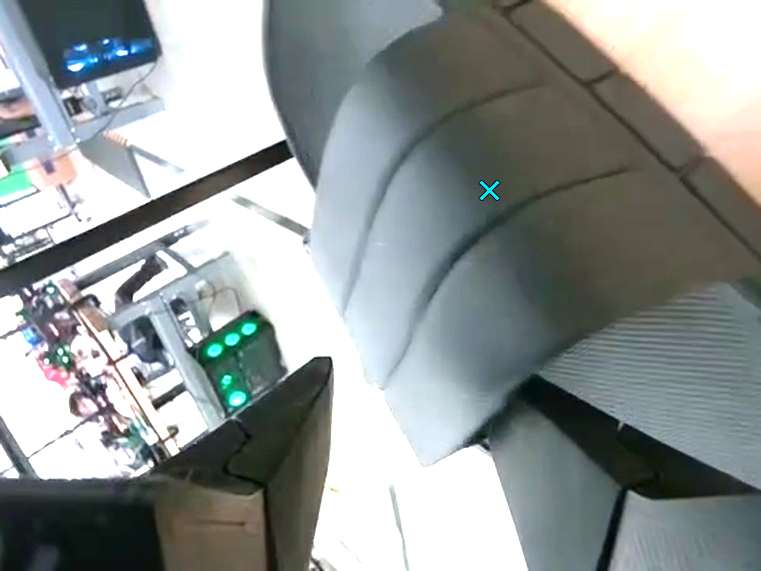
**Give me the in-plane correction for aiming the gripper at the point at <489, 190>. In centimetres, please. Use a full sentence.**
To aim the arm at the point at <489, 190>, jog it 1.2 centimeters to the right and 4.1 centimeters up.

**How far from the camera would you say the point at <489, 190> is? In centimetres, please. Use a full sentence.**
The point at <489, 190> appears at a camera distance of 9.1 centimeters.

